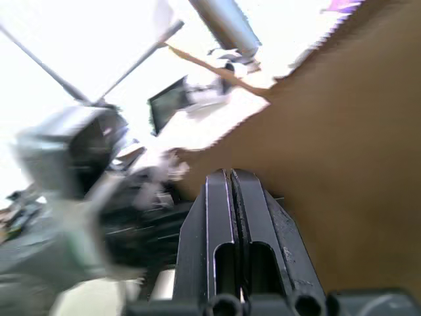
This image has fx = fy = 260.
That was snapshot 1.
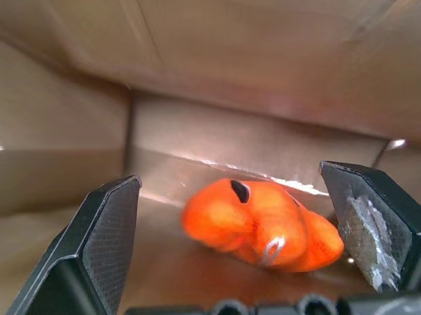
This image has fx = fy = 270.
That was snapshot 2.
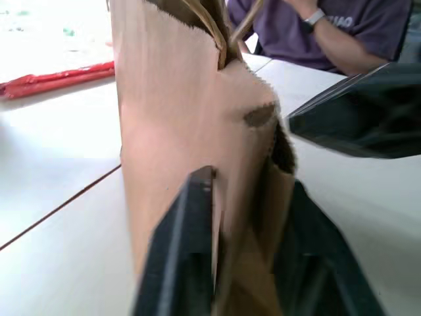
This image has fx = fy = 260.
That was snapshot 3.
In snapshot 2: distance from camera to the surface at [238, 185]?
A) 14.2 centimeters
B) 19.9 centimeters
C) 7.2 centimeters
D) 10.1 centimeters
B)

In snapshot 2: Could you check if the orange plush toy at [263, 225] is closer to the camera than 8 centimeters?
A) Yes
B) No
B)

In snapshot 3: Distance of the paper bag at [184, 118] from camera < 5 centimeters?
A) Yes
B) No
B)

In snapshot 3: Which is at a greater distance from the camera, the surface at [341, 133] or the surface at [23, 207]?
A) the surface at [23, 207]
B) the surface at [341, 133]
A)

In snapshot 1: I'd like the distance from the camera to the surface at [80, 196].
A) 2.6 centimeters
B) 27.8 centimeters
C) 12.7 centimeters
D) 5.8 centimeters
C)

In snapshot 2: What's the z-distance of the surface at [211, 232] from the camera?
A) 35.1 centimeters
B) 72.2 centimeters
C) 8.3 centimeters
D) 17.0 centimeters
D)

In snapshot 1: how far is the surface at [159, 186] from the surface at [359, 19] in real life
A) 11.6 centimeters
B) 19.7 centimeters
A)

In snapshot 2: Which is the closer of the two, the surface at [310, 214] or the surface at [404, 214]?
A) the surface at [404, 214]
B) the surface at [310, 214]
A)

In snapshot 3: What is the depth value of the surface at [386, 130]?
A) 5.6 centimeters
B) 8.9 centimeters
B)

